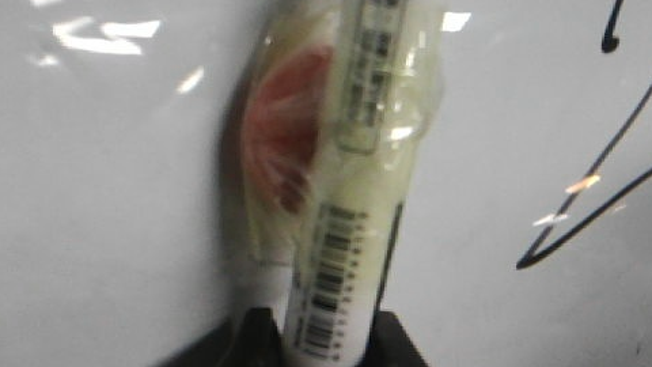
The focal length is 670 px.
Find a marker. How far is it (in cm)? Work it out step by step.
Pixel: (378, 108)
Edge pixels: (309, 180), (404, 199)
Apparent size = sqrt((404 - 309)^2 + (199 - 180)^2) = 97 px
Real size ≈ 1.5 cm
Depth = focal length * real size / apparent size = 670 * 1.5 / 97 = 10.4 cm
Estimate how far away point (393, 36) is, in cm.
9.5
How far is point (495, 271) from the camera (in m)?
0.170
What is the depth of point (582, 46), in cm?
16.6
